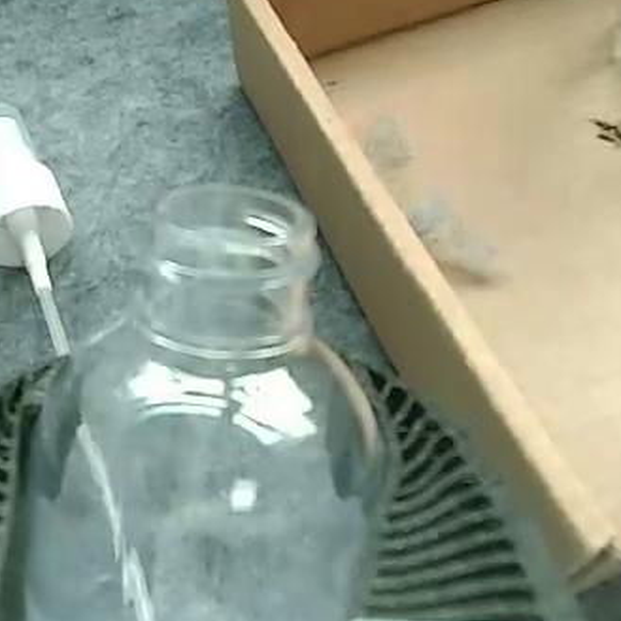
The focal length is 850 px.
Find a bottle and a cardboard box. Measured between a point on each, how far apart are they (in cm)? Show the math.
Bottle: pixel (206, 489), depth: about 9.1 cm
Cardboard box: pixel (601, 367), depth: about 18.7 cm
Gap across the image: about 8.8 cm
Depth gap = 18.7 - 9.1 = 9.6 cm
Distance = sqrt(gap across the image^2 + depth gap^2) = sqrt(8.8^2 + 9.6^2) = 13.0 cm
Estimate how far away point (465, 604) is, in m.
0.080
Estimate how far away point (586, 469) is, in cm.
17.5
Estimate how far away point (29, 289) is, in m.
0.214
